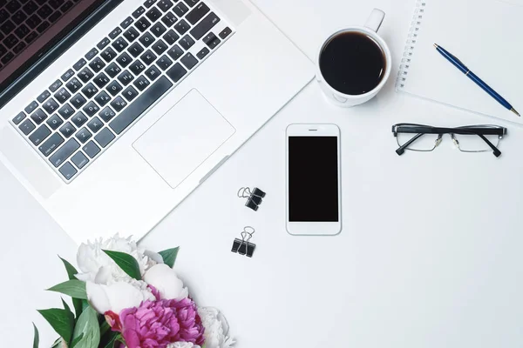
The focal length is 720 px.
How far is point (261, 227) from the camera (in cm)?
87.6
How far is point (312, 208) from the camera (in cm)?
87.3
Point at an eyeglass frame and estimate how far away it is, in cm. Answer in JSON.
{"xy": [451, 132], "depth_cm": 87.2}
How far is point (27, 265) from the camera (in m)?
0.88
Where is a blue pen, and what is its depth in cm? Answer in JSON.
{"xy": [475, 78], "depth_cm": 86.3}
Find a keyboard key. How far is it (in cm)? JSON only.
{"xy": [140, 105], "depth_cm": 87.0}
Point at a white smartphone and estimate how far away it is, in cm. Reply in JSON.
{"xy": [313, 180], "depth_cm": 87.6}
